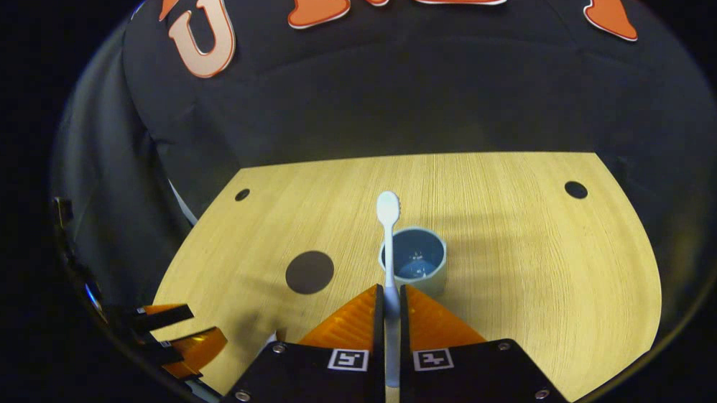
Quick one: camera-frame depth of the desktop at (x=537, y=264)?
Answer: 25.5 cm.
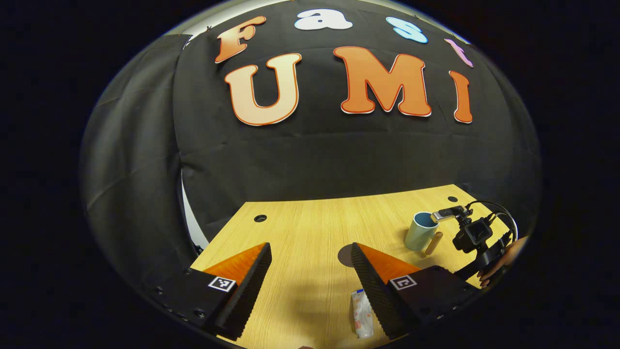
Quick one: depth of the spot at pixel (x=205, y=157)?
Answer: 55.6 cm.
